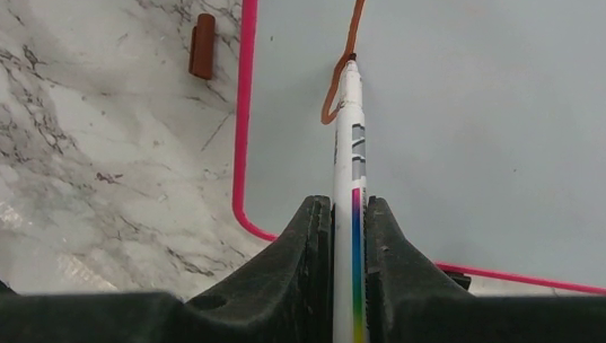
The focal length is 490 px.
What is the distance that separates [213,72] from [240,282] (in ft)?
0.817

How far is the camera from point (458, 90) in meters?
0.199

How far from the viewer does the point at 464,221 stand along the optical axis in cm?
25.4

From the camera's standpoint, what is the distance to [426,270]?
0.088 meters

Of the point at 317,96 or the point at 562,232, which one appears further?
the point at 562,232

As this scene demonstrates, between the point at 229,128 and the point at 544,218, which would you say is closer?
the point at 544,218

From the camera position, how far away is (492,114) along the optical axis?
205mm

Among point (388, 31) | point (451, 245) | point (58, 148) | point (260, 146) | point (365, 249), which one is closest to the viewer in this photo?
point (365, 249)

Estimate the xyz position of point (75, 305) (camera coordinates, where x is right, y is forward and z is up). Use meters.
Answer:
(-0.015, 0.036, -0.009)

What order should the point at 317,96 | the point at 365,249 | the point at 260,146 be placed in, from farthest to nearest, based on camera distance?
the point at 260,146 > the point at 317,96 > the point at 365,249

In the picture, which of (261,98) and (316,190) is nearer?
(261,98)

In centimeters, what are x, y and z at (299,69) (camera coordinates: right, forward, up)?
(-0.1, 20.4, 4.3)

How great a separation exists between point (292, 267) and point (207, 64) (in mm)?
243

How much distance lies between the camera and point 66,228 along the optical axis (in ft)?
0.978

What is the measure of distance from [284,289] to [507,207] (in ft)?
0.640

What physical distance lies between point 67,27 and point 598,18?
0.297m

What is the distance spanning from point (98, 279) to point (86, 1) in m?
0.170

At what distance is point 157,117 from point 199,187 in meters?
0.050

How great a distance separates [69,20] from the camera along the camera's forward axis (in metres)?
0.318

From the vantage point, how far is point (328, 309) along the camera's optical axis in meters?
0.118

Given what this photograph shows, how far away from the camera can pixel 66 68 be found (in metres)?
0.313

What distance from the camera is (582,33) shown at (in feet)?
0.566

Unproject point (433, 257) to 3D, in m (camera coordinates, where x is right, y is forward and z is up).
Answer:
(0.076, 0.278, -0.050)
